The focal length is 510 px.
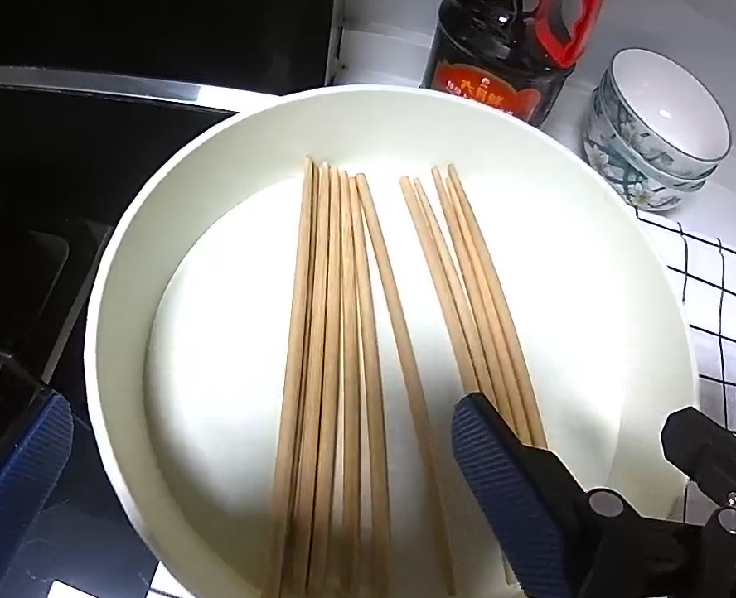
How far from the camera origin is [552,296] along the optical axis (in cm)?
29.6

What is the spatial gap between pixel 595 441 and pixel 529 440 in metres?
0.05

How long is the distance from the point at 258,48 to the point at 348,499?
294mm

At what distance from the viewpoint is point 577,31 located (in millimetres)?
265

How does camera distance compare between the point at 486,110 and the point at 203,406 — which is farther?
the point at 486,110

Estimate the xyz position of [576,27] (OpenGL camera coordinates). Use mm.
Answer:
(137, 159, -264)

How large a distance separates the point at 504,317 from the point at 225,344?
0.15 meters

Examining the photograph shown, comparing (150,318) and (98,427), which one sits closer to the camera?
(98,427)

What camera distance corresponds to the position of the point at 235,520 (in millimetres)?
204

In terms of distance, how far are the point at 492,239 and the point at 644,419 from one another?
14.2 cm

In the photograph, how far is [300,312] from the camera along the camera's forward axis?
9.89 inches

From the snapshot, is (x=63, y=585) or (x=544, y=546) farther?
(x=63, y=585)

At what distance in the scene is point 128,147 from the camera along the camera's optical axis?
325 mm

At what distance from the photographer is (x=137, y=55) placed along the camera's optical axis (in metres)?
0.33

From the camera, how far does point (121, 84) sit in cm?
34.9

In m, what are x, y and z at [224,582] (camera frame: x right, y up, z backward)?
(-0.051, -0.115, -0.175)

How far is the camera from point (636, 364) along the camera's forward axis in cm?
26.4
